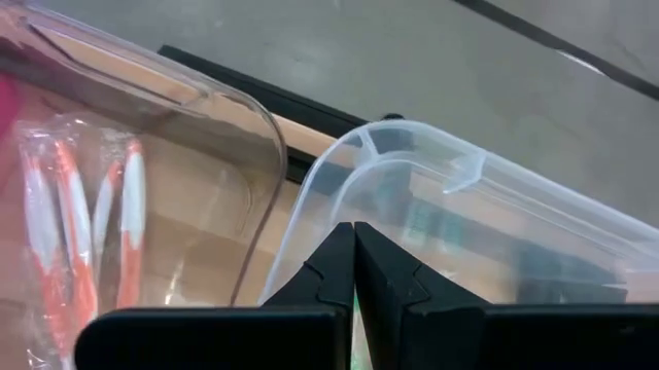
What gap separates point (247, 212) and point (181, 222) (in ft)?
0.141

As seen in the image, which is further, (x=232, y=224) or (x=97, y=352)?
(x=232, y=224)

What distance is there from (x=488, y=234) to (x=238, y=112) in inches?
8.41

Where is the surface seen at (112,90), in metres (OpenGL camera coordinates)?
(-0.135, 0.058, -0.209)

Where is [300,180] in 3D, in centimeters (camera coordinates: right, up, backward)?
(-2.0, 0.2, -24.0)

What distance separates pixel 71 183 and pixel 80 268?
52 millimetres

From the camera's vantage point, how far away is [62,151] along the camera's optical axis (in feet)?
0.674

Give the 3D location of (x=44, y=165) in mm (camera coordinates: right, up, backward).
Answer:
(-172, 10, -202)

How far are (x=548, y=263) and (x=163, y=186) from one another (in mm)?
305

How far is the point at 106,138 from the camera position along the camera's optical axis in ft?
0.700

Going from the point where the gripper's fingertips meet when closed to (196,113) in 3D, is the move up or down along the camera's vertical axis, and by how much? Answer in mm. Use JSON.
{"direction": "up", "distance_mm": 64}

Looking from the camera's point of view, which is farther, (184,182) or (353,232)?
(184,182)

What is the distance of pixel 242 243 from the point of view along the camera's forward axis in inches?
9.01

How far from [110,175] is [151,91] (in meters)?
0.058

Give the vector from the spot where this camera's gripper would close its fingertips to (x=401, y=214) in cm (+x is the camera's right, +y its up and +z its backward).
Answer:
(4.5, -0.6, -14.6)

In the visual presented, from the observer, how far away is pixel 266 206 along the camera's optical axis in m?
0.236

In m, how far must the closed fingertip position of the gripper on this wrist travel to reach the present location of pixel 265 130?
0.142

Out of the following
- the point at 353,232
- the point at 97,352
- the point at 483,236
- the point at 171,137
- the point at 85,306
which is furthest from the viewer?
the point at 483,236

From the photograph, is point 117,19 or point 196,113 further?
point 117,19

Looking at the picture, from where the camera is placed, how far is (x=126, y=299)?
0.656 feet

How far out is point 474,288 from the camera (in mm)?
259

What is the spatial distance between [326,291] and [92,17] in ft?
0.916

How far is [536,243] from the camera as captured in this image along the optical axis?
277 millimetres

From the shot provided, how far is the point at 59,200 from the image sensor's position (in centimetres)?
20.0

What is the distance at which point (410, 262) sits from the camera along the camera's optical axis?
0.076 m

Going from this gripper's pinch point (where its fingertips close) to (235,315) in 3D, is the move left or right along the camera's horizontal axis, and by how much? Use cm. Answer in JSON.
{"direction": "left", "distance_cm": 2.0}

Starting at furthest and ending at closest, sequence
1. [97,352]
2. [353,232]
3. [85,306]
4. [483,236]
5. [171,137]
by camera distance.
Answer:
[483,236]
[171,137]
[85,306]
[353,232]
[97,352]
